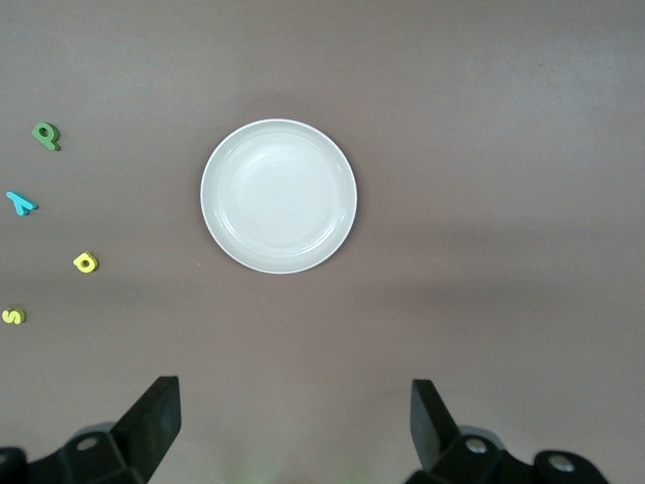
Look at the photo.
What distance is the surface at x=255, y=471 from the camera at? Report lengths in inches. About 24.9 inches.
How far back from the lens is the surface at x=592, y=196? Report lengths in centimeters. About 53.4 centimeters.
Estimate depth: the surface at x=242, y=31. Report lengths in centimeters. About 47.6 centimeters.
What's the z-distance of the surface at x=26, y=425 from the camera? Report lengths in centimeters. About 60.3 centimeters.
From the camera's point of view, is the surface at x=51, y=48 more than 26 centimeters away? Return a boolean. True
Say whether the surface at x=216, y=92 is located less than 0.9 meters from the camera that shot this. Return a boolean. True
